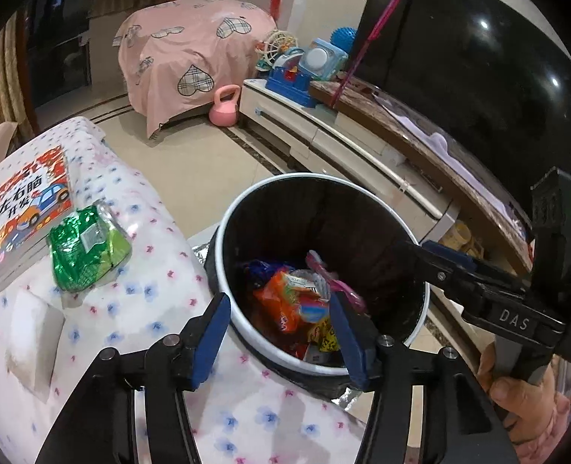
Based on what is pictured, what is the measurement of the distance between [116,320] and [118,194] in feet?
0.47

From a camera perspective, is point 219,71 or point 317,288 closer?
point 317,288

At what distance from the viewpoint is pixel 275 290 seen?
24.7 cm

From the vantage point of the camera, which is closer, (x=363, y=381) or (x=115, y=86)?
(x=363, y=381)

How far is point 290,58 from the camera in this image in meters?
0.93

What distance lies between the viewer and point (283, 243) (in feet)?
0.95

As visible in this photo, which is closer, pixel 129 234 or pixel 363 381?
pixel 363 381

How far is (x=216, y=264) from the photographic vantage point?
15.8cm

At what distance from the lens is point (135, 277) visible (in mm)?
160

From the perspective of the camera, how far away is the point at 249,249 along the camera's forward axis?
245 mm

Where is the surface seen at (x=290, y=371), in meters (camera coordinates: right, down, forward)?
(0.004, 0.098, 0.141)

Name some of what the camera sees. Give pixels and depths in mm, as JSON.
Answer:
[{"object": "green packet", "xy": [89, 250], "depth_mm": 138}, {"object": "table", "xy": [158, 302], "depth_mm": 153}, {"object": "bin", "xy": [229, 231], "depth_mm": 188}]

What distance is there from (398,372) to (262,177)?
1.01 metres

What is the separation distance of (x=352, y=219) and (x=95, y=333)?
0.29 metres

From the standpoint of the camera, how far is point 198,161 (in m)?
1.00

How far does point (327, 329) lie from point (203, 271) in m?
0.14

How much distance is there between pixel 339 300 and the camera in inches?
4.16

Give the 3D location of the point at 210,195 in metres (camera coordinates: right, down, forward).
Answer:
(-0.301, -0.146, 0.886)
